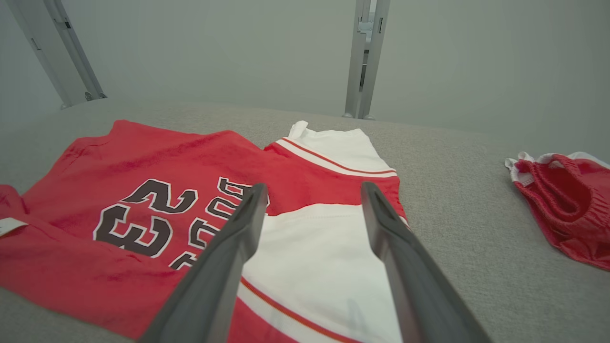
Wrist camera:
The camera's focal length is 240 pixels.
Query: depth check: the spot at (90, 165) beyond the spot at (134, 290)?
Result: Yes
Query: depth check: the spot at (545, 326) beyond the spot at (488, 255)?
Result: No
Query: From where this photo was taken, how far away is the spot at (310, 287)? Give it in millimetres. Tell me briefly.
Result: The camera is 166 mm from the spot at (310, 287).
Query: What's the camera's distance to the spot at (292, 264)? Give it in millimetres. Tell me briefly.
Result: Looks like 179 mm.
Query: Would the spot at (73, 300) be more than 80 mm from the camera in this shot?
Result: Yes
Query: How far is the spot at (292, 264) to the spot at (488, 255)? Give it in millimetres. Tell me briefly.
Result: Straight line: 177 mm.
